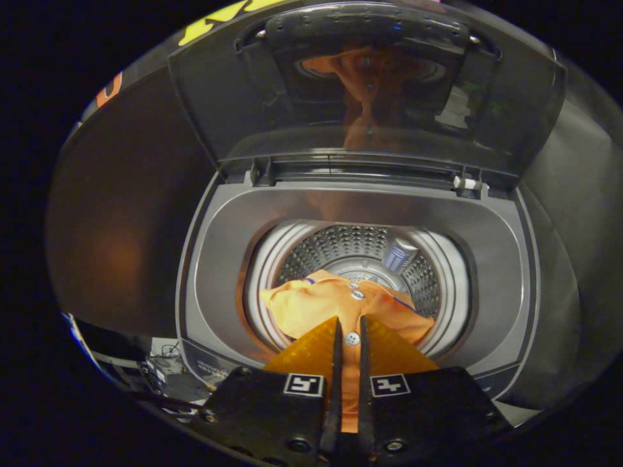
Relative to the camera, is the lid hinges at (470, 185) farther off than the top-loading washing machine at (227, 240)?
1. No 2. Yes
1
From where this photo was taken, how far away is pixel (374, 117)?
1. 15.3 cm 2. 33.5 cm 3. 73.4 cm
1
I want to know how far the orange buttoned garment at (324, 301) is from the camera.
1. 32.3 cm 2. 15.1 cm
2
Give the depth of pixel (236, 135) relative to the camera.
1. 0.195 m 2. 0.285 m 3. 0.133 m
1
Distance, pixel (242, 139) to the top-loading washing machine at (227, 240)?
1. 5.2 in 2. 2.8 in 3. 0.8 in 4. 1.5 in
1
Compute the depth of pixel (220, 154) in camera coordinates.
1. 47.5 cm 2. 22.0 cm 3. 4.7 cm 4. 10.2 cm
2
